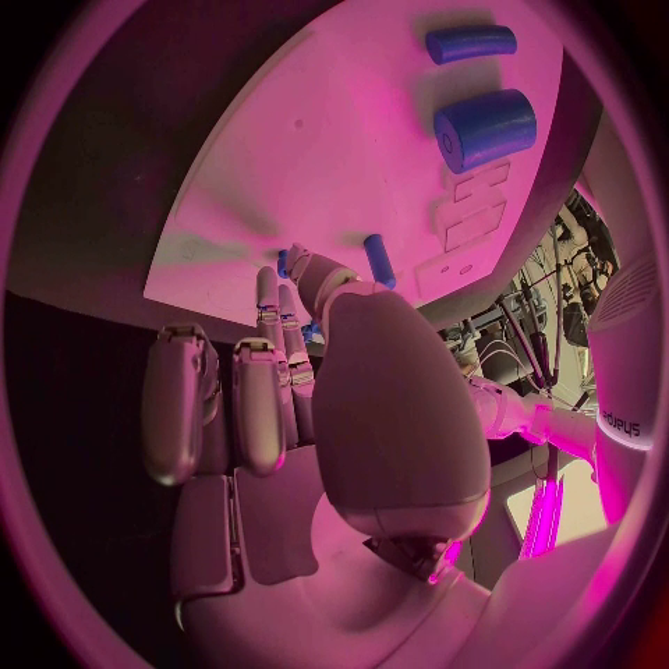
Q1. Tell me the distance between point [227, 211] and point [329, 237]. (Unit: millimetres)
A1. 81 mm

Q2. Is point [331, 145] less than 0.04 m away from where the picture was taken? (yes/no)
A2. No

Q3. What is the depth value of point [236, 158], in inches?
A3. 2.9 in

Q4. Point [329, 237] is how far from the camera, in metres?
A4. 0.148 m

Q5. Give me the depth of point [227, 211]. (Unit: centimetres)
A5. 9.9 cm

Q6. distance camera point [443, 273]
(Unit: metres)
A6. 0.236 m

